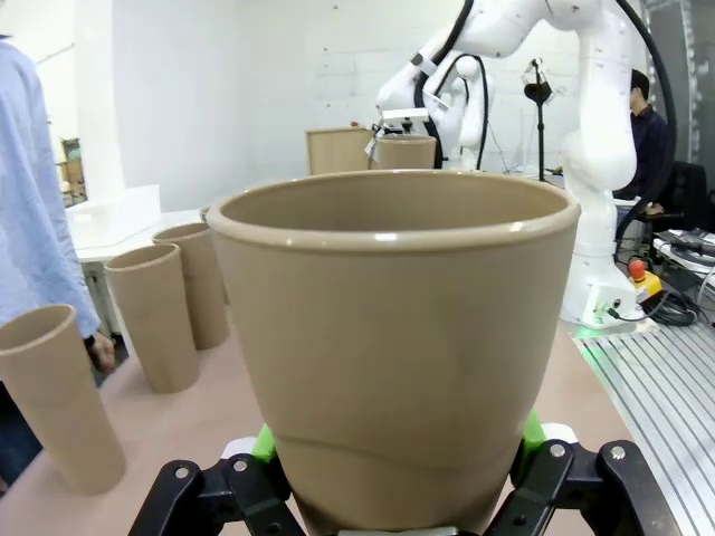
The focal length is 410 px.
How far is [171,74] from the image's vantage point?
80.84 inches

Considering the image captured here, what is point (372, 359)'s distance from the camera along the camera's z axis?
0.062m

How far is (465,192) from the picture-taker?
0.116 metres

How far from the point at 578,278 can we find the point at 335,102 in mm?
3114

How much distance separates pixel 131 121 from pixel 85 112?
0.839 ft

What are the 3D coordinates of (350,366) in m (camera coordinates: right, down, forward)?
(-0.001, 0.015, 0.063)

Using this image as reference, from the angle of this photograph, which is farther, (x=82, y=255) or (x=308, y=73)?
(x=308, y=73)

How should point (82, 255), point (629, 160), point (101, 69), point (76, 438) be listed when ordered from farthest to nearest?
point (101, 69), point (82, 255), point (629, 160), point (76, 438)

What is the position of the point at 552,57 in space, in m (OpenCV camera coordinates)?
(1.643, -1.836, 2.808)

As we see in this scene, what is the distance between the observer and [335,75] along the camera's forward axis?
129.54 inches

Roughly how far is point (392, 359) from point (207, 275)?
47.9 centimetres

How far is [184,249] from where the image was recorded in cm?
46.4

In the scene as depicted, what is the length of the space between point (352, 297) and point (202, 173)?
2807 millimetres

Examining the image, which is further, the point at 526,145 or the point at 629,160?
the point at 526,145

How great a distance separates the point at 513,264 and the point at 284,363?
0.041 metres

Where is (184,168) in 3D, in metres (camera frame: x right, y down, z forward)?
(-1.079, -0.664, 2.312)

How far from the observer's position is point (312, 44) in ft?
10.431

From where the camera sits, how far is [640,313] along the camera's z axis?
74.8 centimetres

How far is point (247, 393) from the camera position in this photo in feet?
1.413

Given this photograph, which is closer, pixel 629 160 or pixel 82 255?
pixel 629 160

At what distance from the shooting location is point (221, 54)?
2.778 metres

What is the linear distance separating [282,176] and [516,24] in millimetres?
3213

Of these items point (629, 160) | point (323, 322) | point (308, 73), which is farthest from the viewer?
point (308, 73)
